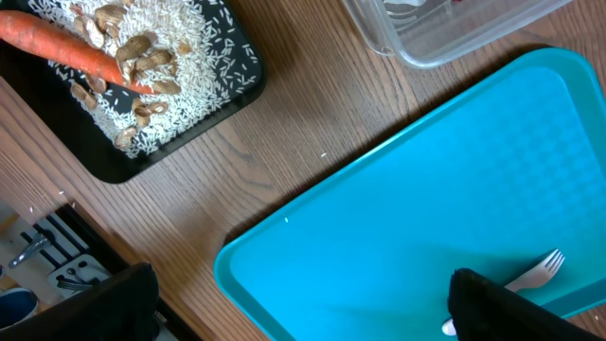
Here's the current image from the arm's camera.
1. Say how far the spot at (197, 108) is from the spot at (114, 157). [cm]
My estimate is 10.1cm.
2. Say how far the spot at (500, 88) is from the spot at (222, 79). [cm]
My estimate is 25.3cm.
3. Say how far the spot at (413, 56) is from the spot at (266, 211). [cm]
My estimate is 20.7cm.
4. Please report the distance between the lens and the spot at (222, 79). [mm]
Estimated at 277mm.
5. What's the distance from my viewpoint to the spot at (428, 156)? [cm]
The depth is 30.2cm.
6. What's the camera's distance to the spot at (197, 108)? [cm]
It's about 28.9cm away.
